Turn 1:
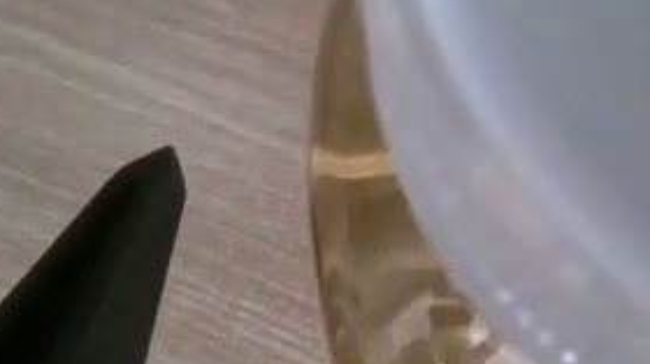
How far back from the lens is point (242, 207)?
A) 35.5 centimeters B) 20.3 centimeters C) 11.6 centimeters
B
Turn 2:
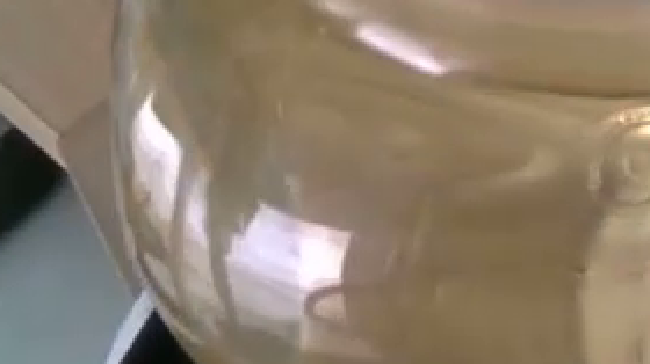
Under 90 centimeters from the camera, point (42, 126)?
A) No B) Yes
B
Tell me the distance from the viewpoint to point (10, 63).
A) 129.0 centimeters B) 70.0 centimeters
B
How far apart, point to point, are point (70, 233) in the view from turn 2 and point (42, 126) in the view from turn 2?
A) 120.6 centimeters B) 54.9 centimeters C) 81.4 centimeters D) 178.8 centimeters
A
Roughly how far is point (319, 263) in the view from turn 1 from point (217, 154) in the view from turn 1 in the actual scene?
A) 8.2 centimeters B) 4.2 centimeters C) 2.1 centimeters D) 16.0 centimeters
B
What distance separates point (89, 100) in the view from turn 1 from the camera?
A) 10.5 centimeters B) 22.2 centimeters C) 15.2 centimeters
B
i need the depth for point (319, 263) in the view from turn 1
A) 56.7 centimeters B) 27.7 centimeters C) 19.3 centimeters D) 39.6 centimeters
C
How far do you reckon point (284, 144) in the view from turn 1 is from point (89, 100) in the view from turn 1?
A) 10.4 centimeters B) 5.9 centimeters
B
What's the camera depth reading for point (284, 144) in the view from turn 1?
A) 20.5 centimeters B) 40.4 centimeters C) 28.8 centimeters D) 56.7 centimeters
A
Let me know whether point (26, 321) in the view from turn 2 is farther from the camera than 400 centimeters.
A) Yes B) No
B
